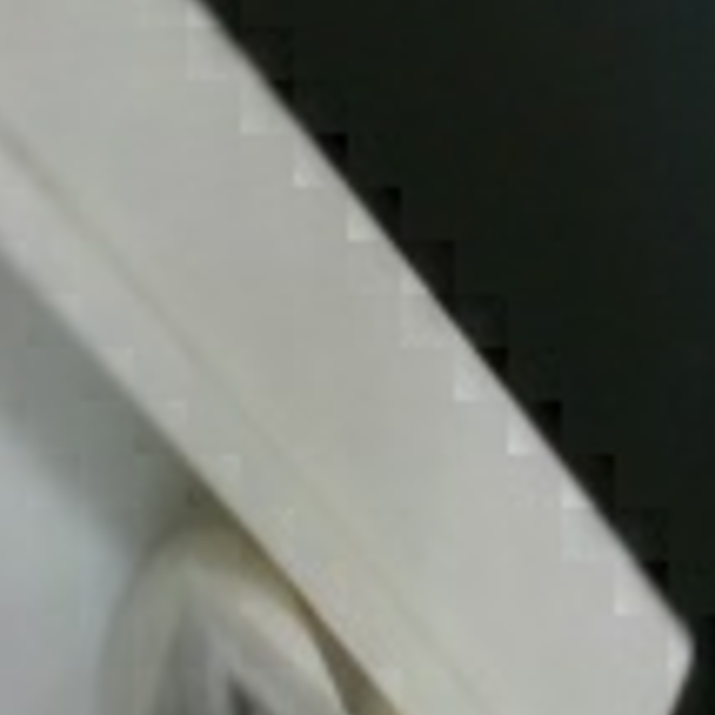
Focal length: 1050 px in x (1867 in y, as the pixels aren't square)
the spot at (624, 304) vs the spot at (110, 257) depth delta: 2 inches
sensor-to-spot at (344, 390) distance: 5 inches
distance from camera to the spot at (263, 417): 5 inches
